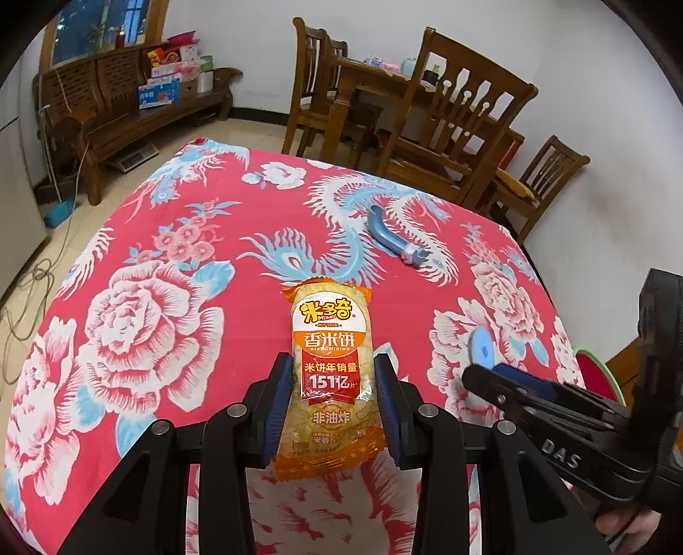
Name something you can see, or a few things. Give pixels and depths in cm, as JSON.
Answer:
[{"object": "disc", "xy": [482, 348], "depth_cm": 19.9}, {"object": "red floral tablecloth", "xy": [141, 239], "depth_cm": 18.0}, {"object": "crumpled blue tube", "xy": [392, 239], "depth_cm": 24.9}]

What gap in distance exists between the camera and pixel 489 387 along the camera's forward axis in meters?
0.135

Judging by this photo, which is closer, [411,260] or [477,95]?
[411,260]

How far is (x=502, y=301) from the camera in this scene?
0.259 meters

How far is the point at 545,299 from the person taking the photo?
301 mm

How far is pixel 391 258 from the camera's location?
0.809ft

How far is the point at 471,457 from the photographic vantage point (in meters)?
0.063

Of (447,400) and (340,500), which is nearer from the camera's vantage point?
(340,500)

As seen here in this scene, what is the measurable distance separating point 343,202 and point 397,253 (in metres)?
0.093

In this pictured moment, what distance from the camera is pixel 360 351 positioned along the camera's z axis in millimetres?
118

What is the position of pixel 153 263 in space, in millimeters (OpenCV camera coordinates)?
(-143, -23, 170)

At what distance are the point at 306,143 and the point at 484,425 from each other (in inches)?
71.43

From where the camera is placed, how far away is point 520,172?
4.766ft

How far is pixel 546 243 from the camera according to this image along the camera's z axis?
1.247 meters

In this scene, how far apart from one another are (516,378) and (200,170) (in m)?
0.388

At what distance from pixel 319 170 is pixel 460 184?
31.66 inches

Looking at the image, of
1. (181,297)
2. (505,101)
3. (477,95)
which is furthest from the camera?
(505,101)

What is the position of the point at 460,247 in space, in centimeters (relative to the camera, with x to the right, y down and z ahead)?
(15.7, -5.6, 30.3)
